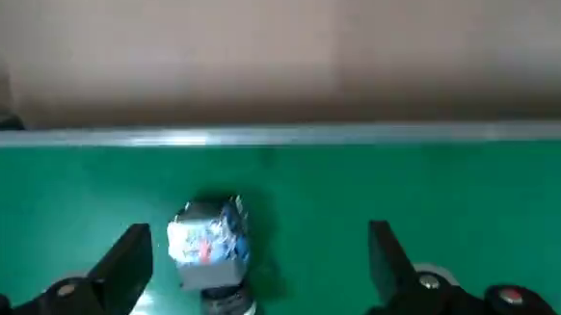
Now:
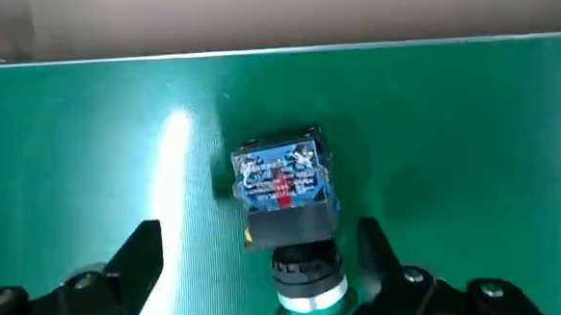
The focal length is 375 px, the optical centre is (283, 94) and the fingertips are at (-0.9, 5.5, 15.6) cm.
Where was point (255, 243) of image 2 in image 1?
[186, 286]
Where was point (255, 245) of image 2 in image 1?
[186, 287]
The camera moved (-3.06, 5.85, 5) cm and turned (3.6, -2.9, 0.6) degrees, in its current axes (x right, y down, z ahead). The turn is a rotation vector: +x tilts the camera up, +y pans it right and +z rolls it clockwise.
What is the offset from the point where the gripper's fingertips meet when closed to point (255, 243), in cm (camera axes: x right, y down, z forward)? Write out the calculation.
Same point in image 1: (186, 286)
Lens distortion: small
Corrected for the turn = (186, 286) rotated by (-3.6, 2.9, -0.6) degrees = (205, 315)
Shift in y = 315 − 243 = 72 px
Pixels from centre = 315 − 94 = 221 px
Depth = (focal length × move down − pixels from centre × move ahead) / shift = (375 × 5.85 − 221 × 5) / 72 = (2193.75 − 1105) / 72 = 1088.75 / 72 = 15.1 cm
Right of the camera = (x − centre x) × depth / focal length = (255 − 283) × 15.1 / 375 = -1.1 cm
Down from the camera = (y − centre y) × depth / focal length = (243 − 94) × 15.1 / 375 = 6.0 cm
Offset = (right, down, depth) − fingertips = (-1.1, 6.0, 15.1) − (-0.9, 5.5, 15.6) = (-0.2, 0.5, -0.5) cm
If I closed now, would that point be between the fingertips? yes
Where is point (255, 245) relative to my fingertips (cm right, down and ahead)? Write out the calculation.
Same point in image 1: (186, 287)
Lens distortion: small
Corrected for the turn = (186, 287) rotated by (-3.6, 2.9, -0.6) degrees = (205, 316)
Shift in y = 316 − 245 = 71 px
Pixels from centre = 316 − 94 = 222 px
Depth = (focal length × move down − pixels from centre × move ahead) / shift = (375 × 5.85 − 222 × 5) / 71 = (2193.75 − 1110) / 71 = 1083.75 / 71 = 15.3 cm
Right of the camera = (x − centre x) × depth / focal length = (255 − 283) × 15.3 / 375 = -1.1 cm
Down from the camera = (y − centre y) × depth / focal length = (245 − 94) × 15.3 / 375 = 6.2 cm
Offset = (right, down, depth) − fingertips = (-1.1, 6.2, 15.3) − (-0.9, 5.5, 15.6) = (-0.2, 0.7, -0.3) cm
If I closed now, would that point be between the fingertips? yes
